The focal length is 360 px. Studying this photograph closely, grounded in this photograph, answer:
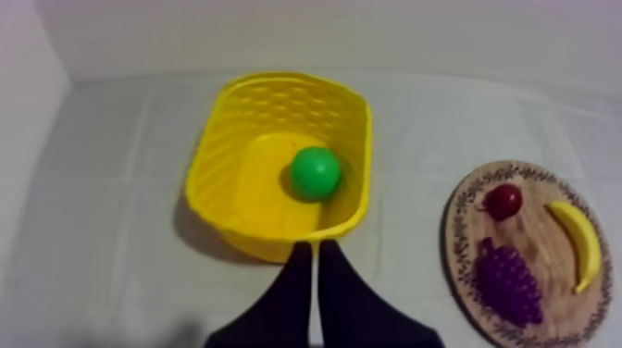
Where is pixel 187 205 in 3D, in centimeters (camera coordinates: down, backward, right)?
(4.0, -47.8, -17.2)

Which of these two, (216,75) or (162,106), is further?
(216,75)

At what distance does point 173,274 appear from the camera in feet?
1.384

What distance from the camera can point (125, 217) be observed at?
1.514 ft

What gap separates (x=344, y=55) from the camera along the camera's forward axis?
2.044ft

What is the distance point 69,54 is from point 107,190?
0.310 m

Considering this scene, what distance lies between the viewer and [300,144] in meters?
0.535

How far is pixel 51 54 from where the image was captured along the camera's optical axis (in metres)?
0.523

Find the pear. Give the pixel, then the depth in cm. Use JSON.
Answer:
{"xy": [315, 172], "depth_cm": 45.1}

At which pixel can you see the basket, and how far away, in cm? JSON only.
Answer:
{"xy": [208, 177], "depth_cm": 40.6}

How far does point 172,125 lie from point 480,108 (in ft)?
1.837

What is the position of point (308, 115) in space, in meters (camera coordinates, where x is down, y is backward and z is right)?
(-0.089, -0.511, -0.003)

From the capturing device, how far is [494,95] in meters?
0.650

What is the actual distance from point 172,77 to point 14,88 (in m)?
0.305

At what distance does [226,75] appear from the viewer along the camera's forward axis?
63.1cm

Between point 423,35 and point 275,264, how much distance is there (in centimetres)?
46.8

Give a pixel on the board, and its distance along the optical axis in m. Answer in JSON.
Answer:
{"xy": [466, 231], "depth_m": 0.466}

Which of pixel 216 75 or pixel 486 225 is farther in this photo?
pixel 216 75

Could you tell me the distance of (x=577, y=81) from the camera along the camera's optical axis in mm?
665

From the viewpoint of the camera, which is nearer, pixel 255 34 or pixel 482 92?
pixel 255 34
